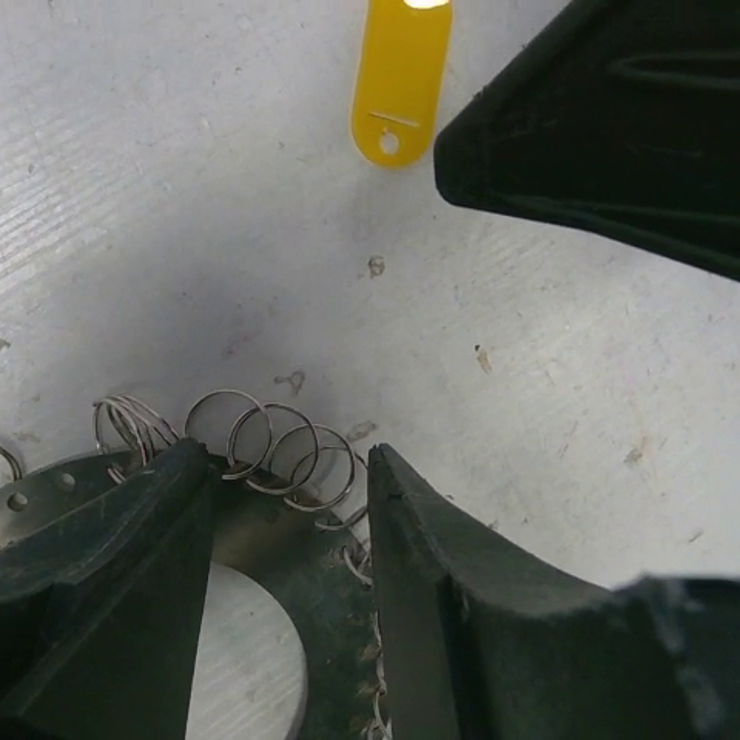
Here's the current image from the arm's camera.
Prompt: Give the horizontal offset in the image from the fingertips to the yellow-tagged key. In inches, please. Answer in a sentence.
Response: In the left-right direction, the yellow-tagged key is displaced from the claw by 1.1 inches right.

Prompt: How far must you still advance to be level with the yellow-tagged key? In inches, please. Answer in a sentence.
Response: Moving straight along its axis, the tool tip reaches the level of the yellow-tagged key after 3.6 inches.

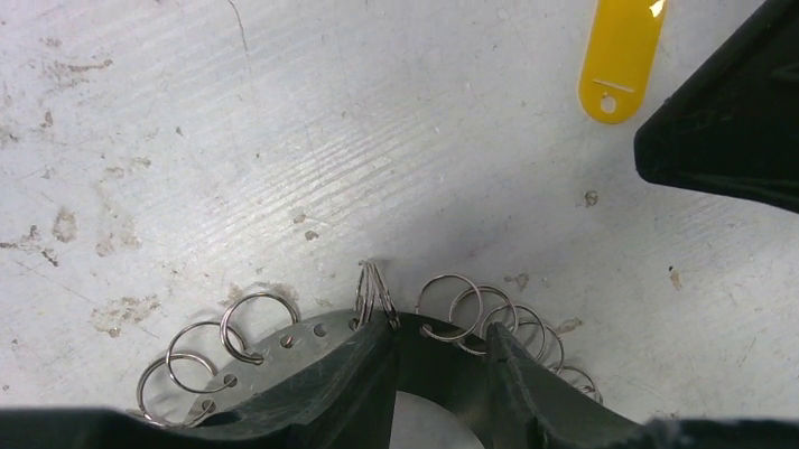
Prompt: Give the horizontal offset in the image from the fingertips to the yellow-tagged key. In inches, please. Answer in a sentence.
Response: In the left-right direction, the yellow-tagged key is displaced from the claw by 2.4 inches right.

Prompt: How far must you still advance to be level with the yellow-tagged key? In inches, please. Answer in a sentence.
Response: Moving straight along its axis, the tool tip reaches the level of the yellow-tagged key after 3.2 inches.

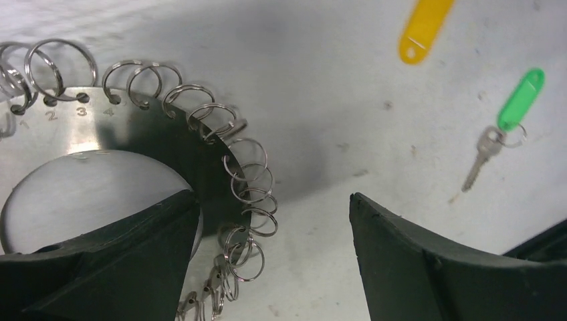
Prompt: Give the horizontal offset in the image from the fingertips to the green key seen at (x=520, y=100). In inches, please. Answer in a sentence.
Response: In the left-right direction, the green key seen at (x=520, y=100) is displaced from the claw by 7.1 inches right.

Prompt: How far must you still advance to be level with the green key seen at (x=520, y=100)? In inches, please. Answer in a sentence.
Response: Moving straight along its axis, the tool tip reaches the level of the green key seen at (x=520, y=100) after 3.5 inches.

